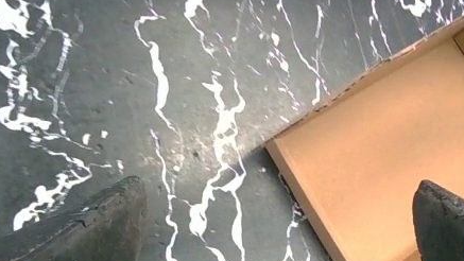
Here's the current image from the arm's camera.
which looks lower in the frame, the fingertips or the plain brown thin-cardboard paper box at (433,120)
The fingertips are lower in the frame.

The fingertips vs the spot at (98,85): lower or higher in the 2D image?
The fingertips are lower in the 2D image.

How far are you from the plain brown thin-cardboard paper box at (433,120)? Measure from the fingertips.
Looks like 26.2 centimeters.

